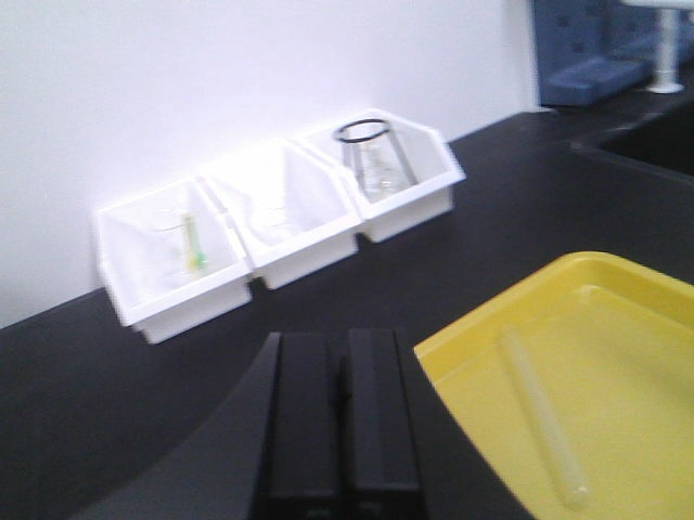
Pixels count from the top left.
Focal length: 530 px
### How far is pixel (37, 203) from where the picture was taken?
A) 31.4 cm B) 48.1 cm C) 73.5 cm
C

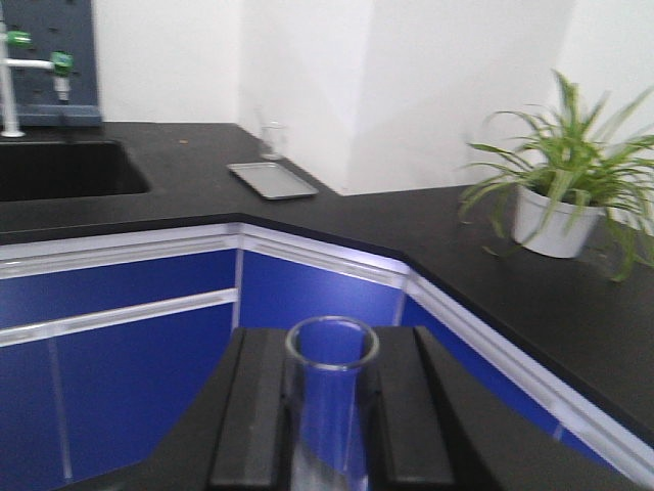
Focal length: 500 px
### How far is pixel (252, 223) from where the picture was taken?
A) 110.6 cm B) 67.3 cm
A

